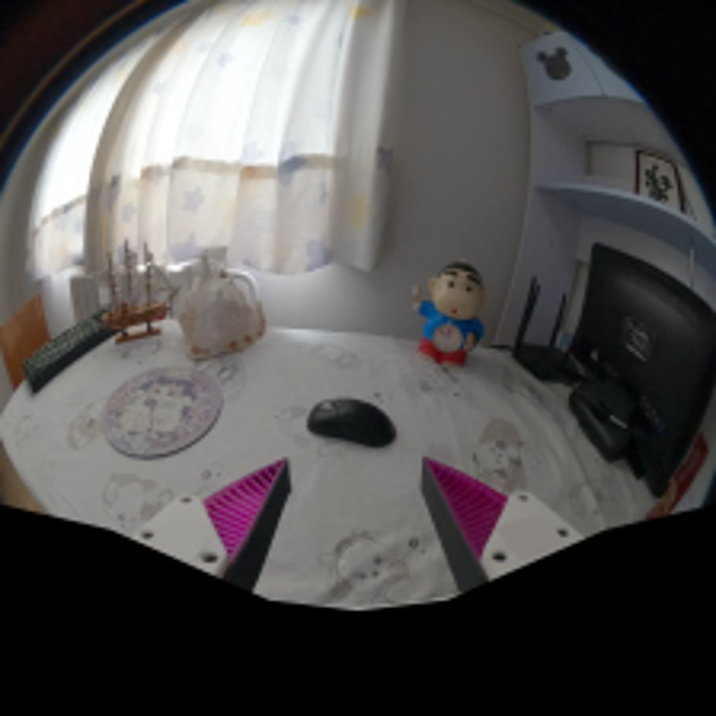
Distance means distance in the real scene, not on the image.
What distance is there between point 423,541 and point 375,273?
749 millimetres

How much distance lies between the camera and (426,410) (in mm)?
455

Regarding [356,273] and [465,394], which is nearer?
[465,394]

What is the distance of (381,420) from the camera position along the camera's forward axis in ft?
1.247

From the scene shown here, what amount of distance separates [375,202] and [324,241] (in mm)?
178

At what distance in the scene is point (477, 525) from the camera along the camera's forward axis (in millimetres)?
84

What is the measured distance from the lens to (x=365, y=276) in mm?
844

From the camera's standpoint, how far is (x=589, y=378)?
1.642 feet

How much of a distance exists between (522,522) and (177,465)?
358 millimetres

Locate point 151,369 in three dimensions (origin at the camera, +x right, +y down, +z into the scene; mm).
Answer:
(-395, 24, 427)

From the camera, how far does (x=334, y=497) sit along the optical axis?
0.290m

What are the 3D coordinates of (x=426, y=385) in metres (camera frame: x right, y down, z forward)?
(0.130, 0.054, 0.521)

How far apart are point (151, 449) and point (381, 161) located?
78.1 centimetres

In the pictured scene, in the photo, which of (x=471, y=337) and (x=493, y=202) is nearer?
(x=471, y=337)

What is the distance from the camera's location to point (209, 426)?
0.346 meters

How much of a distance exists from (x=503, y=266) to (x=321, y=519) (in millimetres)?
899

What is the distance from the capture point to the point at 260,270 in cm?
74.2

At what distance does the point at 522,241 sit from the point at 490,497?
0.913m

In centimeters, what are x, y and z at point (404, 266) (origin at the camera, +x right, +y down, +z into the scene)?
(14.2, -27.9, 82.9)

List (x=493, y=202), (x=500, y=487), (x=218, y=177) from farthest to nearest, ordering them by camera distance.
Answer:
(x=493, y=202) > (x=218, y=177) > (x=500, y=487)

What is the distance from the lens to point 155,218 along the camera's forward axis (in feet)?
2.086

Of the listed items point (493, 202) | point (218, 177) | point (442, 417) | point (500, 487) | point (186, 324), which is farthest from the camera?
point (493, 202)

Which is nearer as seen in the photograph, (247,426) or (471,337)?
(247,426)
